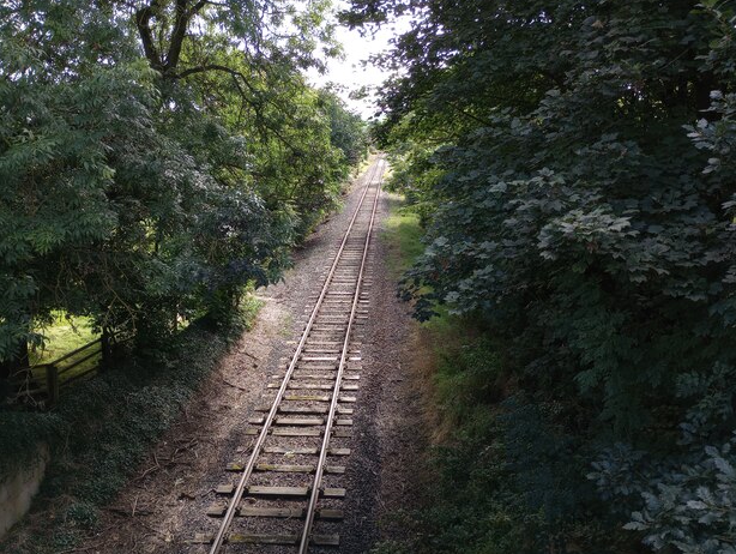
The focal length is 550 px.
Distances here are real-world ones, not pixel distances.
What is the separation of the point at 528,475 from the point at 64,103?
730 centimetres

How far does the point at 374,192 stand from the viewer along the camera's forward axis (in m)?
44.2

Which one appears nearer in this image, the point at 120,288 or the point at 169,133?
the point at 120,288

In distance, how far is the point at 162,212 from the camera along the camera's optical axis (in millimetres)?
8442

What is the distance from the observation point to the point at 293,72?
14.3 metres

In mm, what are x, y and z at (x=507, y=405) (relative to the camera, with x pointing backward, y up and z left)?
(-8973, -2077, -2250)

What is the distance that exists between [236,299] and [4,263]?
896cm

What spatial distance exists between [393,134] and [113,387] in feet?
25.1

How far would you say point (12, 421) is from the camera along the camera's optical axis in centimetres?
802

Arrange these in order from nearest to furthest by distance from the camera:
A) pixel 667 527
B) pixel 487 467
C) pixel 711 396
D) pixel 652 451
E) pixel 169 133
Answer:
pixel 667 527, pixel 711 396, pixel 652 451, pixel 487 467, pixel 169 133

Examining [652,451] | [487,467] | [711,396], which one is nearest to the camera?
[711,396]

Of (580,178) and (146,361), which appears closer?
(580,178)

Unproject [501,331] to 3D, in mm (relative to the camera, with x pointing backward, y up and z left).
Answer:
(-10491, -1028, -2521)

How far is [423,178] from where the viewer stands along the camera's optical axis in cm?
1486

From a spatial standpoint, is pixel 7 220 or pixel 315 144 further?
pixel 315 144

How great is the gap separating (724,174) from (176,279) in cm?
691

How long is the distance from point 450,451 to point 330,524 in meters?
2.33

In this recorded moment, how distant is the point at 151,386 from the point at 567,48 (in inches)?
375

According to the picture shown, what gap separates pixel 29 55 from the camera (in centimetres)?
618

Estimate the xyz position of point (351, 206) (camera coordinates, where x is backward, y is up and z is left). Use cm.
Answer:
(-3708, 470, 109)

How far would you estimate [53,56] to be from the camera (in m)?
8.19

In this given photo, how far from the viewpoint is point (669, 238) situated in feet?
14.8

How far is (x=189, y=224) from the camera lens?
901cm
